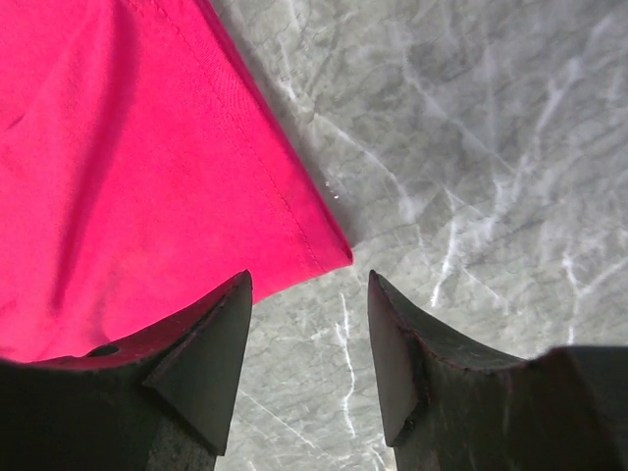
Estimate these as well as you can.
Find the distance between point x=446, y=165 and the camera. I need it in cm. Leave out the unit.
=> 16.4
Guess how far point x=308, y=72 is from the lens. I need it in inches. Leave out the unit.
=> 5.9
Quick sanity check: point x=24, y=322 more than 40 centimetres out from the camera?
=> nope
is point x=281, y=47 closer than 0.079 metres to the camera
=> nope
